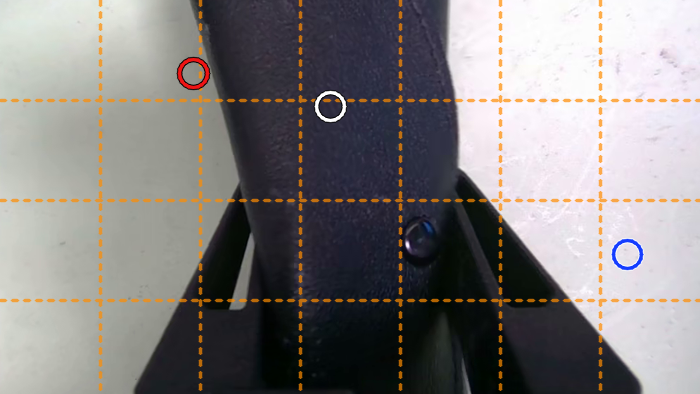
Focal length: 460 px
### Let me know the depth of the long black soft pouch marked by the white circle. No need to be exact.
approx. 10 centimetres

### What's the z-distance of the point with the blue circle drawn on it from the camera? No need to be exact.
approx. 14 centimetres

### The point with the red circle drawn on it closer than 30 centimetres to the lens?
yep

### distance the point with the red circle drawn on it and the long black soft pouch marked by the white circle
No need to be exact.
approx. 6 centimetres

